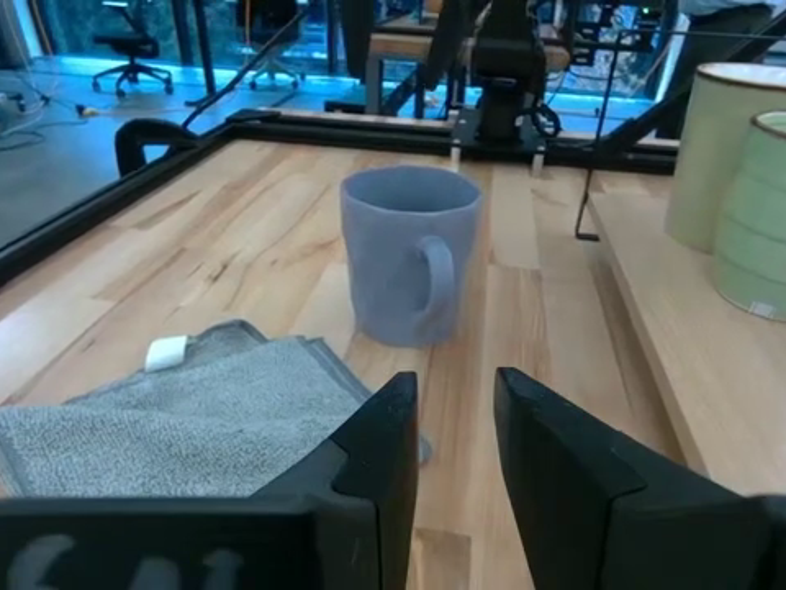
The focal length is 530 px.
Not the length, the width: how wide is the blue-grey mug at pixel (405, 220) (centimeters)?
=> approx. 7.5 cm
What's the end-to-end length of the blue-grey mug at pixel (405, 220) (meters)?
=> approx. 0.122 m
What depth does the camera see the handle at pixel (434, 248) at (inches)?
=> approx. 11.8 in
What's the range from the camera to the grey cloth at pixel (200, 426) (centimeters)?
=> approx. 25.0 cm
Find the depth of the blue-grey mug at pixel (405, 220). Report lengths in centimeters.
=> approx. 29.6 cm
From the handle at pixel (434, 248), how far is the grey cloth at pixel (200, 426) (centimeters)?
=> approx. 15.3 cm
